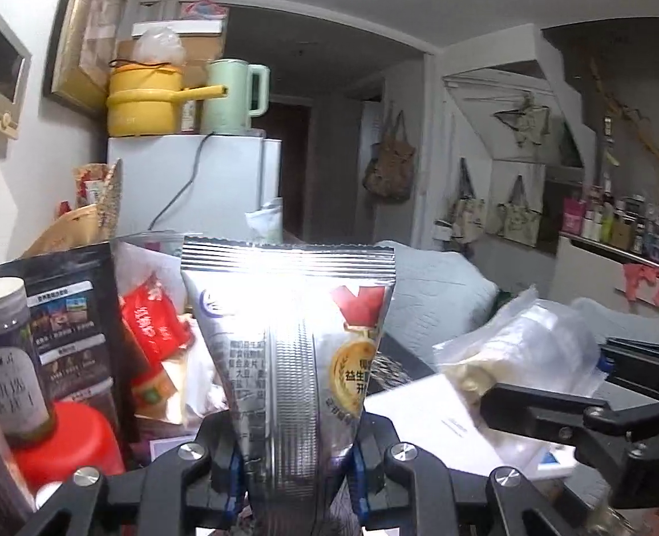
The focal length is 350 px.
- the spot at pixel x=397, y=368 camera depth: 66.8 cm.
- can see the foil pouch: Yes.
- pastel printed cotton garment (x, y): Pastel printed cotton garment not visible.
